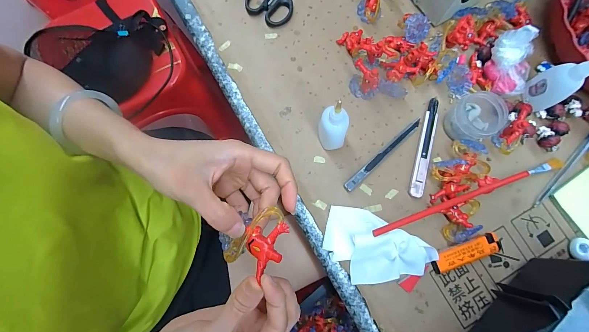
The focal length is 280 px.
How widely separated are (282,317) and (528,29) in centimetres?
41.4

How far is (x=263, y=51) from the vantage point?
390 millimetres

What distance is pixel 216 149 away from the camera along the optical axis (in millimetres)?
229

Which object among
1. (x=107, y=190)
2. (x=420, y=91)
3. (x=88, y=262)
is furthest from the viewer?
(x=420, y=91)

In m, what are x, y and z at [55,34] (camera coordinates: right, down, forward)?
(-0.470, -0.258, 0.559)

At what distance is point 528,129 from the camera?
0.359 m

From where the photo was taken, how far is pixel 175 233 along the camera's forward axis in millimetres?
385

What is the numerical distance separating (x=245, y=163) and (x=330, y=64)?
0.221 m

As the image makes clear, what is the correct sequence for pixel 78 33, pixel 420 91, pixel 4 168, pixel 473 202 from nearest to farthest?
pixel 4 168, pixel 473 202, pixel 420 91, pixel 78 33

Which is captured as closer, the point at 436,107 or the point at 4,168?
the point at 4,168

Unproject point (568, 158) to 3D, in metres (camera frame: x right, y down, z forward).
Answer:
(0.349, -0.009, 0.363)

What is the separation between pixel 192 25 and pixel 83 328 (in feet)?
1.238

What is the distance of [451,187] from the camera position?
0.338 meters

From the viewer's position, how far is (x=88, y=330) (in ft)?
0.807

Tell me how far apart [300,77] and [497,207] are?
298mm

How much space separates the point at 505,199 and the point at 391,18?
0.284m

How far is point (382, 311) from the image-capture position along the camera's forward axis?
12.72 inches

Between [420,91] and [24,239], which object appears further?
[420,91]

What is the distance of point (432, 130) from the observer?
1.194 feet

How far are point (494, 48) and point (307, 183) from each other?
0.291m

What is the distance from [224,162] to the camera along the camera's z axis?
22.7 cm

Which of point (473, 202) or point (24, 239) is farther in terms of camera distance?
point (473, 202)

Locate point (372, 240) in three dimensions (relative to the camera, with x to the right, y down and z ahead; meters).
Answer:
(0.088, 0.084, 0.321)
